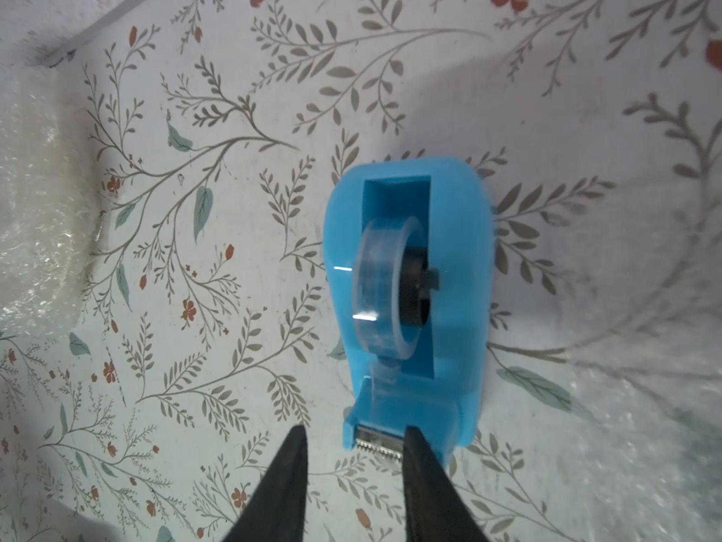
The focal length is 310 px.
**Question:** how far left-right is the bubble wrap at (7, 198) relative to the hand
A) right: 22 centimeters B) left: 22 centimeters
**Answer:** B) left: 22 centimeters

**Question:** How far is the bubble wrap at (7, 198) beyond where the jaws currently end, along the gripper axis?
A) 2 centimeters B) 7 centimeters C) 13 centimeters D) 4 centimeters
**Answer:** C) 13 centimeters

**Question:** Tell me whether the blue tape dispenser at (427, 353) sits left of the fingers.
A) Yes B) No
**Answer:** B) No

**Question:** For the gripper to line up with the bubble wrap at (7, 198), what vertical move in the tool frame is needed?
A) down: 4 centimeters B) up: 4 centimeters
**Answer:** B) up: 4 centimeters

